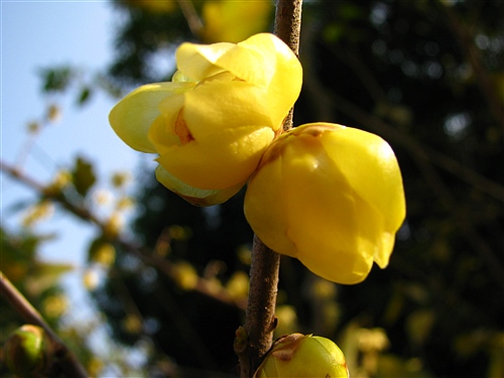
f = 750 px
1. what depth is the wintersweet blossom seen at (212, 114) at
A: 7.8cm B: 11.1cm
A
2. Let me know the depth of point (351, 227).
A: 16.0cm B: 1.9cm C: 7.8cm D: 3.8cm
C
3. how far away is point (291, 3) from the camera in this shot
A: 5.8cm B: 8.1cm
B
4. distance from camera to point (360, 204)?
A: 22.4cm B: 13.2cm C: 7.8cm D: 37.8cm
C
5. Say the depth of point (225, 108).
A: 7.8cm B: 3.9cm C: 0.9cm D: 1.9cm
A
